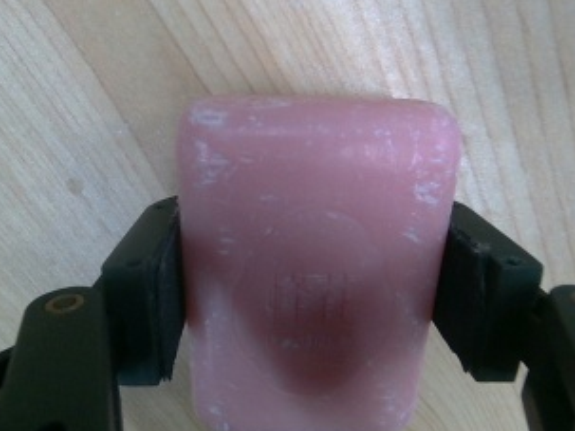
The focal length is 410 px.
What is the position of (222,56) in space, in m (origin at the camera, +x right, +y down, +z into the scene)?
(-0.015, -0.036, 0.094)

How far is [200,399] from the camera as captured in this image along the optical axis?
0.082m

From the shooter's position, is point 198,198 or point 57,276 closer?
point 198,198

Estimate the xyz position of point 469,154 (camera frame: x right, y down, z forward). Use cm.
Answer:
(4.5, -1.5, 10.3)

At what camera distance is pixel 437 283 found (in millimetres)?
79

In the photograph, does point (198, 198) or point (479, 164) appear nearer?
point (198, 198)

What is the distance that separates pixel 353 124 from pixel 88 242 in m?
0.078

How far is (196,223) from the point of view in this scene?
70mm

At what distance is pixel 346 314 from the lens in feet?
0.244

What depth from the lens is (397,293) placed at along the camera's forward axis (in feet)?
0.241

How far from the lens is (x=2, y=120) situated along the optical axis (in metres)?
0.096

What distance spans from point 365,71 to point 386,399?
7.1cm

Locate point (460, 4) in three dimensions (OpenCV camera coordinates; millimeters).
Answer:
(39, -47, 92)

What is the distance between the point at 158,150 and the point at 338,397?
68mm

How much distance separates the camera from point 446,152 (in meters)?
0.065

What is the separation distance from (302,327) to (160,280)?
27 millimetres

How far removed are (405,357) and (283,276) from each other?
0.096 feet

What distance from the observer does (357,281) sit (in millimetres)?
72

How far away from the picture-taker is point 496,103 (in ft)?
0.326

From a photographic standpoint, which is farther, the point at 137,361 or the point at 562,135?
the point at 562,135
